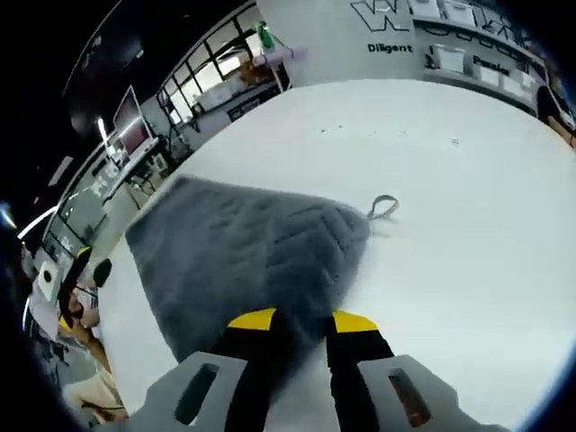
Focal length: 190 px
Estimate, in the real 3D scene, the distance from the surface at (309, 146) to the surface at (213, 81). ~181.9 in
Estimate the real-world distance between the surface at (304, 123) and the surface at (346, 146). ~6.3 in
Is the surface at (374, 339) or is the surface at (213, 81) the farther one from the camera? The surface at (213, 81)
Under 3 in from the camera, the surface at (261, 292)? Nope
